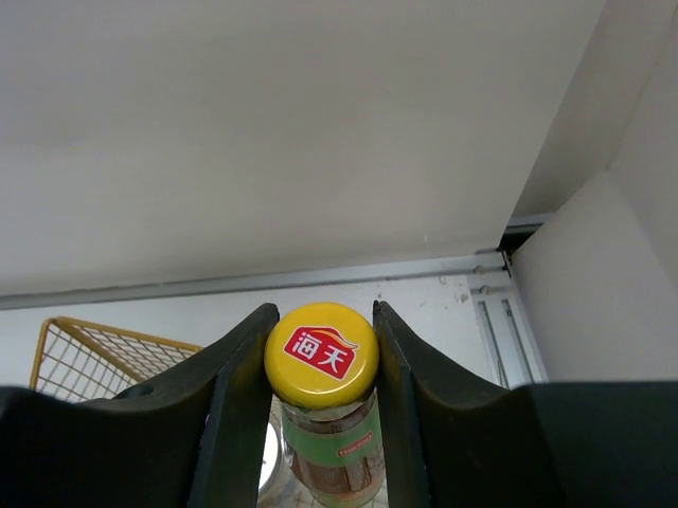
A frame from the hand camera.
What depth does the camera see point (x=393, y=474) at (millimetres)? Answer in JSON.
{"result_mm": 90}
please estimate depth for point (x=264, y=194)
(in millimetres) Answer in JSON.
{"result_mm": 440}
Is the distance from the camera to point (x=146, y=46) greater than the distance to point (x=539, y=369)? Answer in JSON.
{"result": false}
